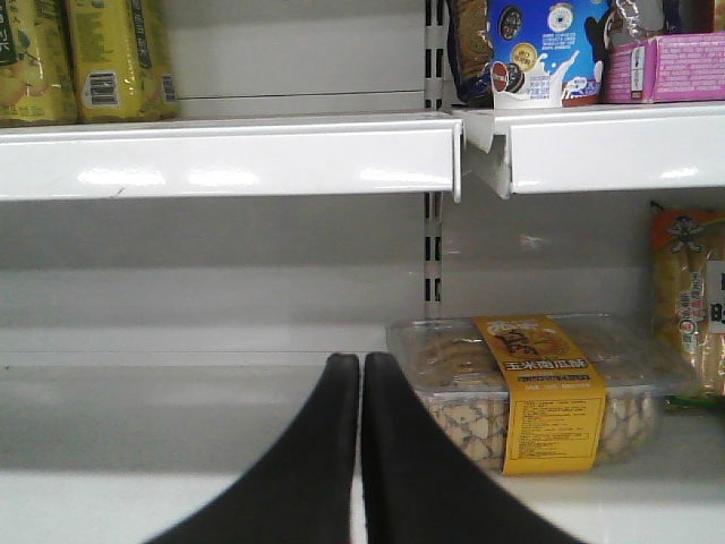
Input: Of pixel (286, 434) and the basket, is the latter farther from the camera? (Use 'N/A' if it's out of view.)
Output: N/A
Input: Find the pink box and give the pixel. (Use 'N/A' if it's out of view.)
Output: (668, 67)
